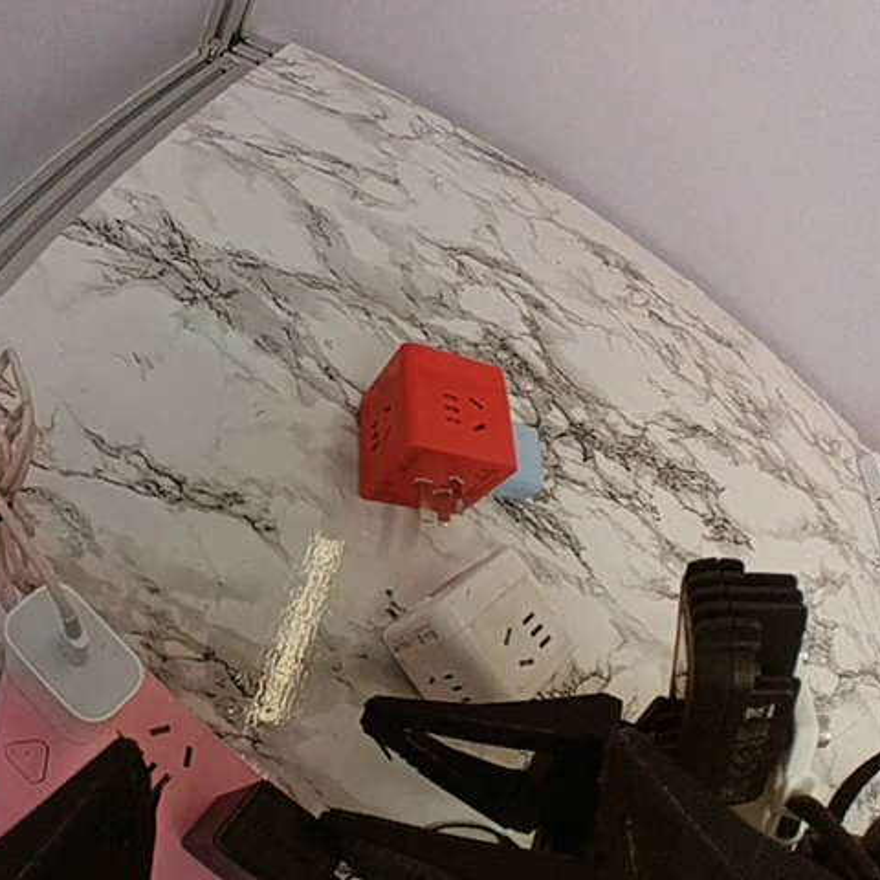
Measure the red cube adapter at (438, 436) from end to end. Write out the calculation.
Physical size: about 7.8 cm
Edges: (419, 507), (461, 357)
Size in pixels = sqrt((461 - 419)^2 + (507 - 357)^2) = 156 px
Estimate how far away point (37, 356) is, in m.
0.275
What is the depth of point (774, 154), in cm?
48.1
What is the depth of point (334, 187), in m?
0.426
